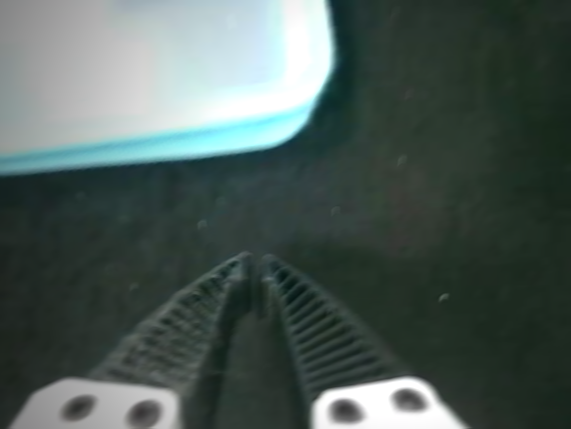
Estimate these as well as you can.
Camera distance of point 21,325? It's about 5.7 inches away.
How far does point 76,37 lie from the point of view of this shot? Roughly 6.1 inches from the viewpoint.
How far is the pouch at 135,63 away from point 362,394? Somewhere around 5.4 inches.
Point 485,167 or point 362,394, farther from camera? Point 485,167 is deeper.
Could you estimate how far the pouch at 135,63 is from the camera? Roughly 6.1 inches.
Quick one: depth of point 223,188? Depth: 5.8 inches.
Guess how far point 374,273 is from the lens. Its depth is about 5.6 inches.
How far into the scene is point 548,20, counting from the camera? 5.9 inches.
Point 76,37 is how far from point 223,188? The distance is about 3.2 inches.
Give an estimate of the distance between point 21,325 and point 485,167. I get 6.9 inches.
